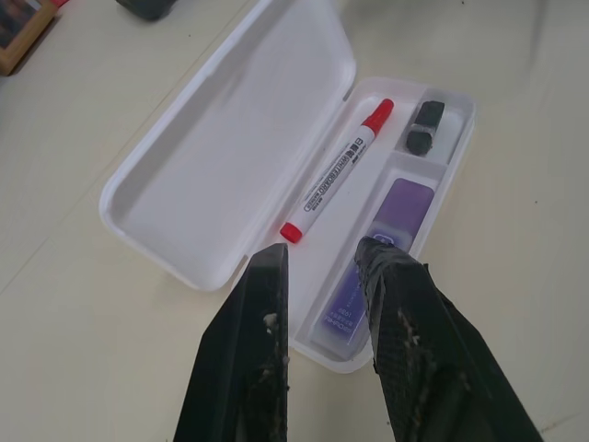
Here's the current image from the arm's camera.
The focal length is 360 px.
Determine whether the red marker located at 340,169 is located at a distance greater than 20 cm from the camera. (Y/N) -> Y
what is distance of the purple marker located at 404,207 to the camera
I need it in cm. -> 22.6
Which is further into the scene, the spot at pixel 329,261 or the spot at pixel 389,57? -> spot at pixel 389,57
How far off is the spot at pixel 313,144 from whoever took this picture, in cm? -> 26.2
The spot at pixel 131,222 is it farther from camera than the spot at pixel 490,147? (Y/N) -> N
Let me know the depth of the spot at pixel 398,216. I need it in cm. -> 22.5
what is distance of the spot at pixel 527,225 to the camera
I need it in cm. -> 21.5
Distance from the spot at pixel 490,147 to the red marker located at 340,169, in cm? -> 10.2
